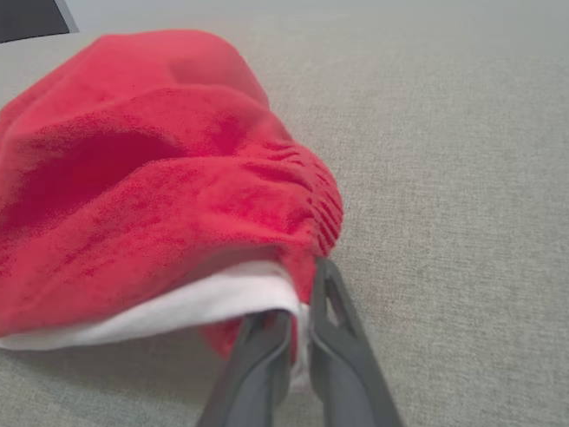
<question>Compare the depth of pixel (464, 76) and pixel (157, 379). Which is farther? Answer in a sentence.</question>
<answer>When pixel (464, 76) and pixel (157, 379) are compared by camera distance, the farther is pixel (464, 76).</answer>
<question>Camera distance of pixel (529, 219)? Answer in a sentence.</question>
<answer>Along the camera's viewing axis, pixel (529, 219) is 17.3 centimeters out.</answer>
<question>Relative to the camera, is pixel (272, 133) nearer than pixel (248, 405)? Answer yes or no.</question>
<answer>no</answer>
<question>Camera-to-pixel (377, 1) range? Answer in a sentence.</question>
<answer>From where the picture was taken, pixel (377, 1) is about 70.2 centimeters away.</answer>
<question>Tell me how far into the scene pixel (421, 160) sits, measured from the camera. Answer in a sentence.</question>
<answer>Pixel (421, 160) has a depth from the camera of 20.9 centimeters.</answer>
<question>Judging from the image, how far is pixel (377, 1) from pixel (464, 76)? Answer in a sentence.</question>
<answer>The 3D distance between pixel (377, 1) and pixel (464, 76) comes to 51.3 centimeters.</answer>
